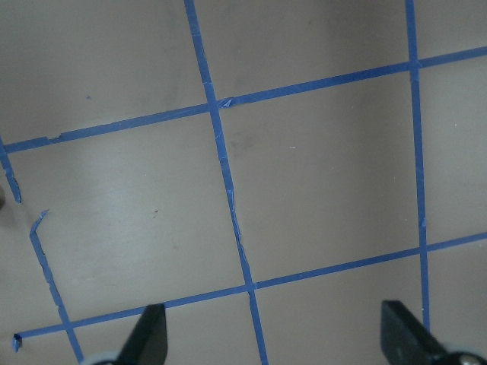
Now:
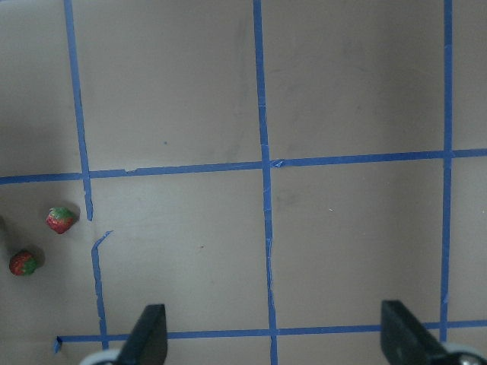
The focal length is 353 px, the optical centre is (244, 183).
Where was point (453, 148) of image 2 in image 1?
[419, 57]
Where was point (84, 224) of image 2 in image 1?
[14, 208]
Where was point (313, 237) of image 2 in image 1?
[278, 180]
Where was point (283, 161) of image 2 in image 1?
[232, 99]
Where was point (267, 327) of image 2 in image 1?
[243, 283]
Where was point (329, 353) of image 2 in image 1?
[312, 297]
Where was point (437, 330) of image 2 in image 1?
[418, 256]
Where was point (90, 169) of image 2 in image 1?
[5, 142]
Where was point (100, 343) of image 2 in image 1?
[64, 332]
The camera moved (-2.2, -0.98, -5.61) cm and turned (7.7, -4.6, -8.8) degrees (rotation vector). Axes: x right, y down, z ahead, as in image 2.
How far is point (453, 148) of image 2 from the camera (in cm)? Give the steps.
In image 1: (419, 57)
Lens distortion: small
Corrected for the turn = (419, 57) rotated by (-7.7, 4.6, 8.8) degrees = (463, 134)
Parallax in y = 134 - 148 = -14 px
Pixels from centre = 134 - 183 = -49 px
Depth = (focal length · move down - pixels from centre · move ahead) / parallax = (353 · (-0.98) - (-49) · (-5.61)) / (-14) = (-345.94 - 274.89) / (-14) = -620.83 / (-14) = 44.3 cm
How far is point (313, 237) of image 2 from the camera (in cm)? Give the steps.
In image 1: (278, 180)
Lens distortion: small
Corrected for the turn = (278, 180) rotated by (-7.7, 4.6, 8.8) degrees = (304, 235)
Parallax in x = 304 - 313 = -9 px, too small to triangulate
Depth ≈ 46.9 cm
